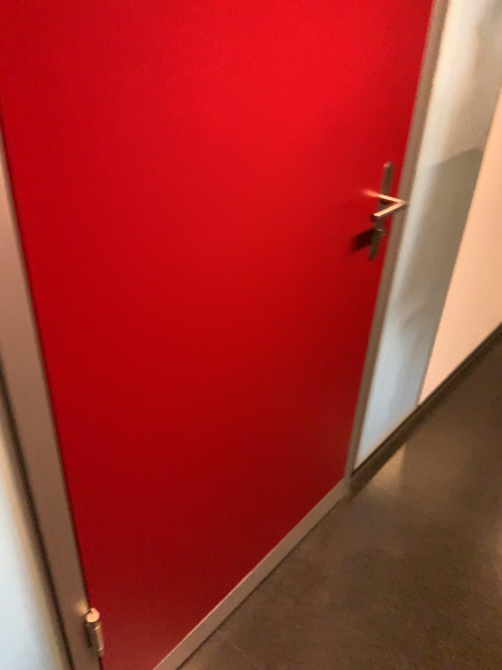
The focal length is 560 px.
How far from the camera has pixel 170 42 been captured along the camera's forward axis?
686 mm

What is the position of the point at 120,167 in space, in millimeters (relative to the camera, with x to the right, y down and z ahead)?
(-162, -201, 702)

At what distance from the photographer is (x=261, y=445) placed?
131cm

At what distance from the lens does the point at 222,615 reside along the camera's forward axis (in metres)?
1.49

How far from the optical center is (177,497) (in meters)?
1.11

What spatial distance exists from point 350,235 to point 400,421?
1.16m

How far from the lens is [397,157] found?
1255 mm

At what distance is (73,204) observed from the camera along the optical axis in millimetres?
670

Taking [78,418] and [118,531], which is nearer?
[78,418]

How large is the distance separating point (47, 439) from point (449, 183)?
134 cm

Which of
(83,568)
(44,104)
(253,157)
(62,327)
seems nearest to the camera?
(44,104)

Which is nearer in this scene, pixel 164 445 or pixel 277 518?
pixel 164 445

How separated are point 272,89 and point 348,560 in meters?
1.37

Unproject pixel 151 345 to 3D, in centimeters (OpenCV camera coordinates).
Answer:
(-15, 3, 88)

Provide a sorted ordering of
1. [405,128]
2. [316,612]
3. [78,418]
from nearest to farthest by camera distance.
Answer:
[78,418] < [405,128] < [316,612]

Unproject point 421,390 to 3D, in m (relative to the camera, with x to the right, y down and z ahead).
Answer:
(0.69, 0.25, 2.27)

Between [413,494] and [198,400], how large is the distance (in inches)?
46.1

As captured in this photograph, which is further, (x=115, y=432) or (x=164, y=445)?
(x=164, y=445)

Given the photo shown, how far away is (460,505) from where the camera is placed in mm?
1878

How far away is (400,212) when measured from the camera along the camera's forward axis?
1407 mm

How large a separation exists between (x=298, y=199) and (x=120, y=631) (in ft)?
3.02

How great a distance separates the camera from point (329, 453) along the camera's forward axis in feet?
5.51

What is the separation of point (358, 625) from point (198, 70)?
1431mm
